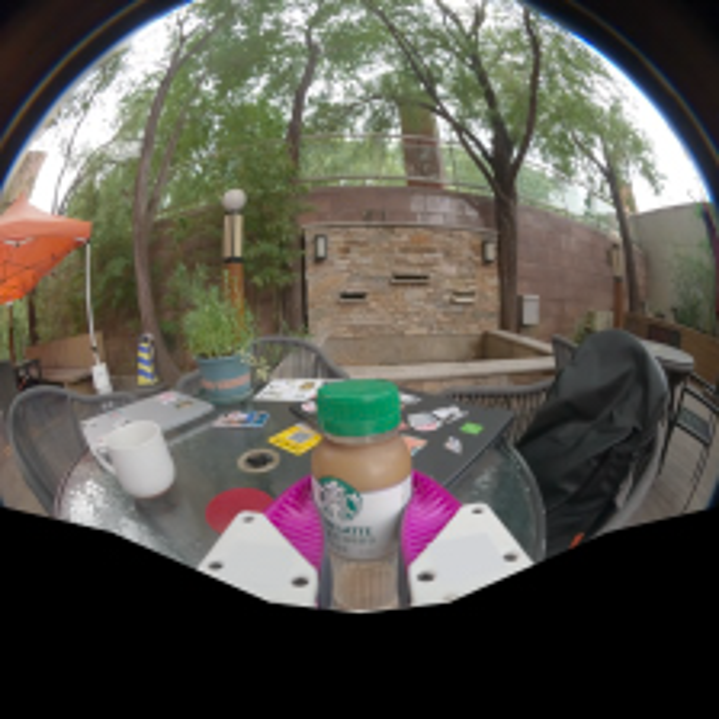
1. the point at (396, 239) further than 1.6 metres from cam
(Y/N)
Y
2. the point at (479, 290) further than 2 metres from cam
(Y/N)
Y
3. the point at (280, 316) further than 1.5 metres from cam
(Y/N)
Y
